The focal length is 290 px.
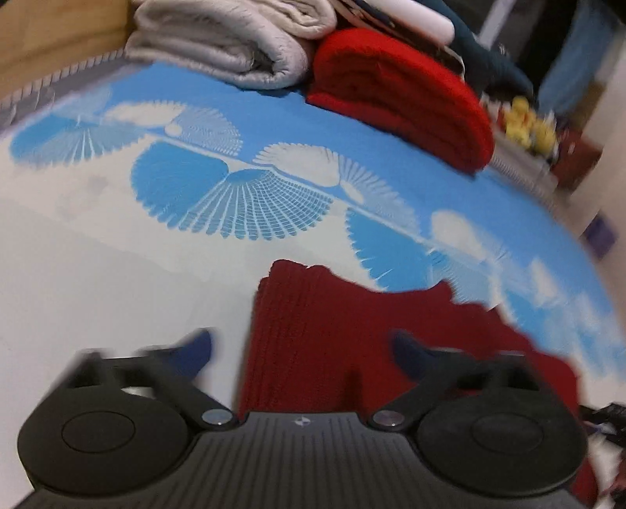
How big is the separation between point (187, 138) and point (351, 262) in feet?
1.018

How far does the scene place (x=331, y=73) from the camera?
624mm

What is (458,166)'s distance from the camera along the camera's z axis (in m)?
0.773

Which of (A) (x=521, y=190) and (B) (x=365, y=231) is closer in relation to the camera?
(B) (x=365, y=231)

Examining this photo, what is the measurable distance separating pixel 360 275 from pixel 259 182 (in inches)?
7.09

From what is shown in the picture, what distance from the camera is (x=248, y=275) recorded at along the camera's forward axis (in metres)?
0.274

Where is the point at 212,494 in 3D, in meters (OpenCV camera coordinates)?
(-0.016, 0.040, 0.037)

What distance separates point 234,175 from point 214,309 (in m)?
0.207

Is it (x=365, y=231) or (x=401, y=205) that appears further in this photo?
(x=401, y=205)

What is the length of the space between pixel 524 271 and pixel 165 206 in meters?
0.692

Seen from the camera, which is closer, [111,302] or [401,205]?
[111,302]

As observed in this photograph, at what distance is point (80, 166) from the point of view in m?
0.286

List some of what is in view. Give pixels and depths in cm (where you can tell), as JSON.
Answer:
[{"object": "dark red ribbed knit garment", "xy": [333, 333]}, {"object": "blue-and-white patterned bedsheet", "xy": [117, 255], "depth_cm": 23.5}, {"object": "folded bright red cloth", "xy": [403, 94], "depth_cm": 62.7}, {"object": "folded grey blanket", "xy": [235, 43], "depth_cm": 56.5}]

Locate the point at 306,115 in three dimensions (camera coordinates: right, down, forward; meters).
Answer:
(0.005, -0.344, 0.621)

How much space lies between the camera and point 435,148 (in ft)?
2.449

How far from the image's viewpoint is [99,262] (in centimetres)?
22.3

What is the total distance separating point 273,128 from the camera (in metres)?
0.511

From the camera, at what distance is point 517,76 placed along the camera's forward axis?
24.43 inches
